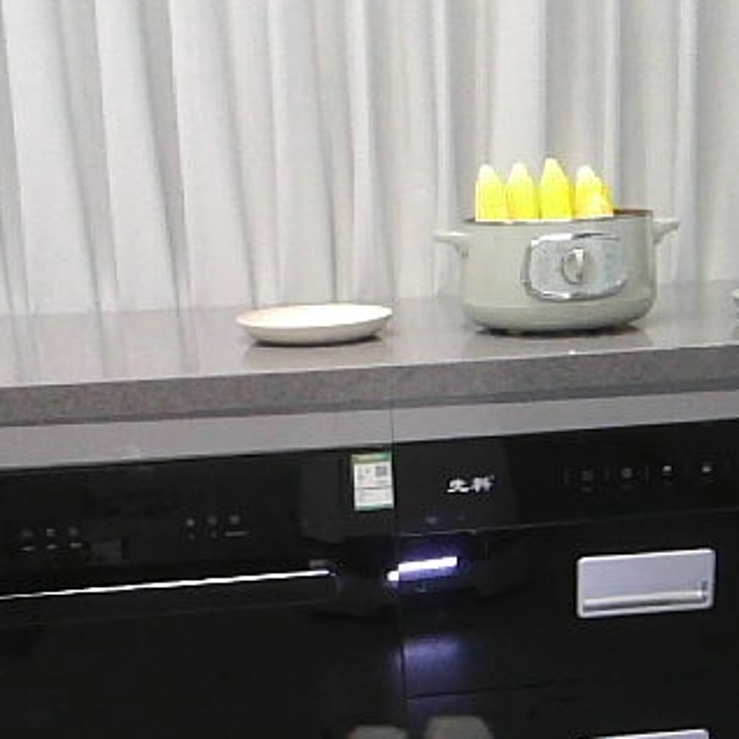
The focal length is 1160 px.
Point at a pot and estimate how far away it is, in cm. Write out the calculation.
Position in the image: (539, 278)
Edge pixels: (463, 279), (653, 267)
Size in pixels = √((653 - 463)² + (279 - 267)²) = 190 px
True size ≈ 22.7 cm
Distance = focal length · true size / size in pixels = 1160 · 22.7 / 190 = 138.6 cm
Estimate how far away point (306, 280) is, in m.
1.84
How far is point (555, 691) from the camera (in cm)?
140.1
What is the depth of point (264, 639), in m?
1.33
